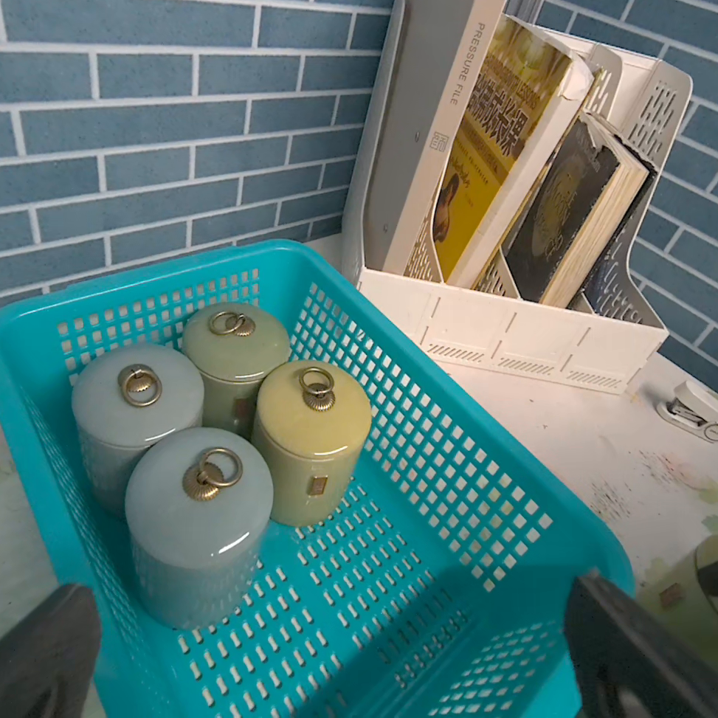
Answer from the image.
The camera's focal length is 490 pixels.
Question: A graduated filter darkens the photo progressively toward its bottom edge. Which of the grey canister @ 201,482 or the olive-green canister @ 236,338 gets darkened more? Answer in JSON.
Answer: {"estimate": "the grey canister"}

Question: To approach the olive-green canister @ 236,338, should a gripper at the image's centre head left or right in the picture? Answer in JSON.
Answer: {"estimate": "left"}

